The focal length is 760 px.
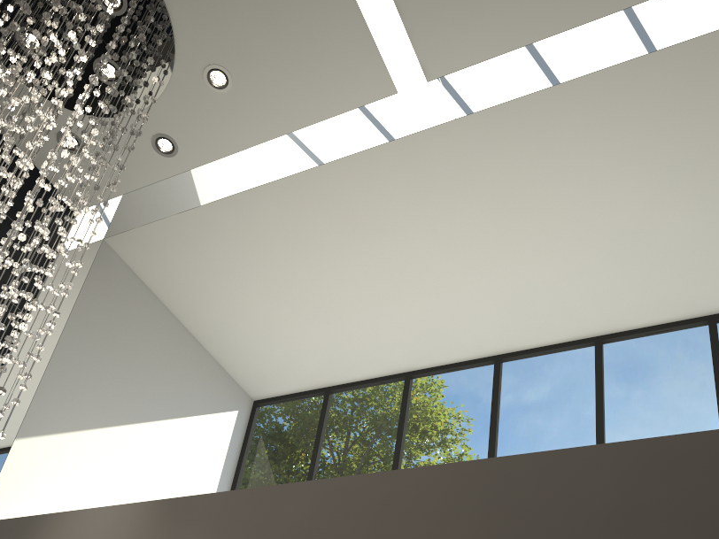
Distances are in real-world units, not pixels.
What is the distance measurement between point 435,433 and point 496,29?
319cm

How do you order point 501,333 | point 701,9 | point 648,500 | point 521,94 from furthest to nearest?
point 501,333 > point 521,94 > point 701,9 > point 648,500

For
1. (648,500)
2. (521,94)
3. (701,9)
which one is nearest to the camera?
(648,500)

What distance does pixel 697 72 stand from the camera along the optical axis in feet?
16.1

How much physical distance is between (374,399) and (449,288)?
143 centimetres

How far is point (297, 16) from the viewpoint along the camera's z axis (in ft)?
16.5

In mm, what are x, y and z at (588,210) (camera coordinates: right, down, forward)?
(1604, -393, 5666)

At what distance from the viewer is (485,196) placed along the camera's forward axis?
18.8 ft

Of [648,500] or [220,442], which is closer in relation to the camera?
[648,500]

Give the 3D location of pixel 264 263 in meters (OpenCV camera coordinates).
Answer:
(-0.78, -0.04, 6.49)

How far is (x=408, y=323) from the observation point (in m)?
6.74

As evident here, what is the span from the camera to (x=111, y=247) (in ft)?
21.7

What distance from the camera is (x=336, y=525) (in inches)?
135

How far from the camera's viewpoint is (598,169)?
5.43 meters

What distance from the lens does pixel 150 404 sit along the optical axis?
649cm

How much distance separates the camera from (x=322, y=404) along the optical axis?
741cm

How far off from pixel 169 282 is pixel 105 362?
0.98 meters

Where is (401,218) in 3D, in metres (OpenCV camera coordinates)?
(0.31, -0.36, 5.96)

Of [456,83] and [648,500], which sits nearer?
[648,500]

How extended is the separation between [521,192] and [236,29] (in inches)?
83.7

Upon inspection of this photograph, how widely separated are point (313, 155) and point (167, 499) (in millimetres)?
2685

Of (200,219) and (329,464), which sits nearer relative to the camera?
(200,219)

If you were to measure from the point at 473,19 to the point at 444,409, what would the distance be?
3164 millimetres
